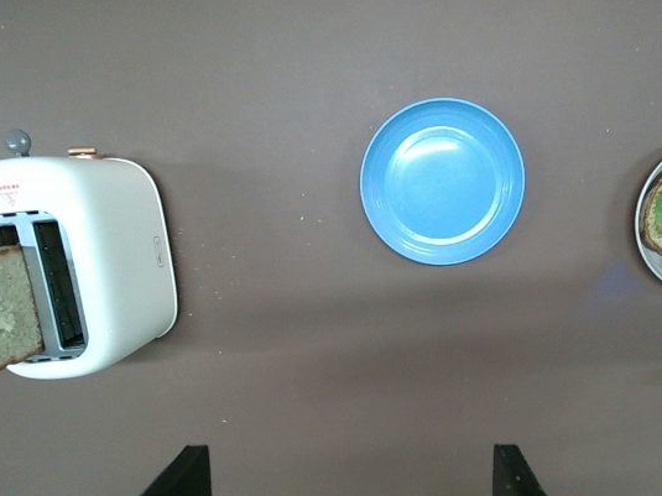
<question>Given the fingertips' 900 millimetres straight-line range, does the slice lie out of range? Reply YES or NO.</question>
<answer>NO</answer>
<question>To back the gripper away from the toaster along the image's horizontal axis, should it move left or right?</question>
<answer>right</answer>
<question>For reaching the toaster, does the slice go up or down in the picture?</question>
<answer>up</answer>
